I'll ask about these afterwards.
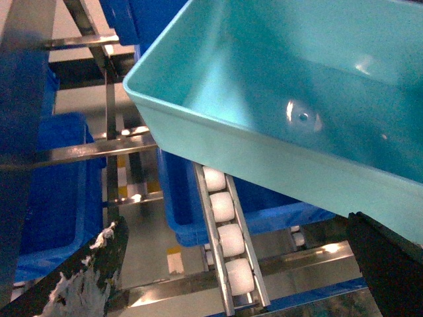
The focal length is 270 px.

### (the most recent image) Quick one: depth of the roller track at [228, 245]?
Looks like 0.253m.

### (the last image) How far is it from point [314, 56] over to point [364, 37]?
Roughly 0.063m in a straight line.

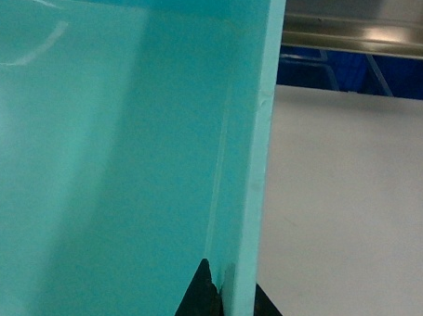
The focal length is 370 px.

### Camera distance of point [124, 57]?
Looks like 0.199m.

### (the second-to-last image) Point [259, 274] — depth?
Estimated at 0.245m.

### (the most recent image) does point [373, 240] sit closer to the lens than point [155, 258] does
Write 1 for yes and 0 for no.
0

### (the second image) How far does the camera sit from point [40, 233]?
I'd say 0.168m.

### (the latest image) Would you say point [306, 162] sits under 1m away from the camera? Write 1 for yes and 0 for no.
1

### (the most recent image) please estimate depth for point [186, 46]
Estimated at 0.205m.

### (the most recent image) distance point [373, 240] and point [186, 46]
roughly 0.278m

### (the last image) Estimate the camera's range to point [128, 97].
Estimated at 0.193m.

